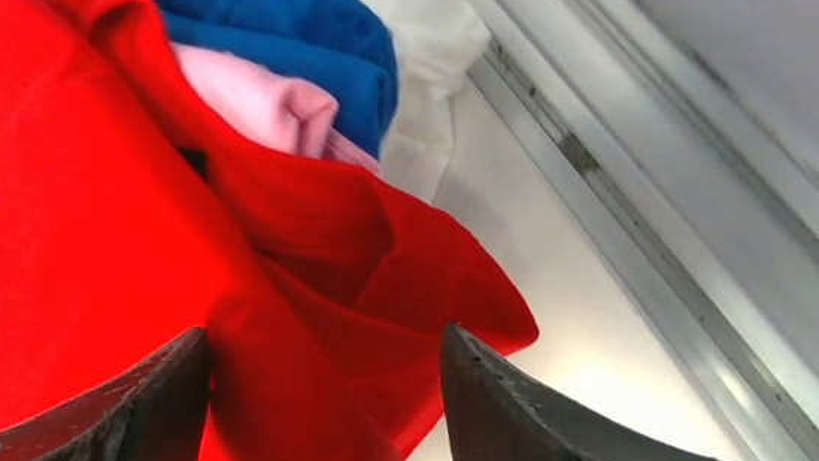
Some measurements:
The axial distance from the jaws to the cloth located at x=48, y=240 is 4.0 cm.
To reach the cloth located at x=48, y=240, the hand has to go left.
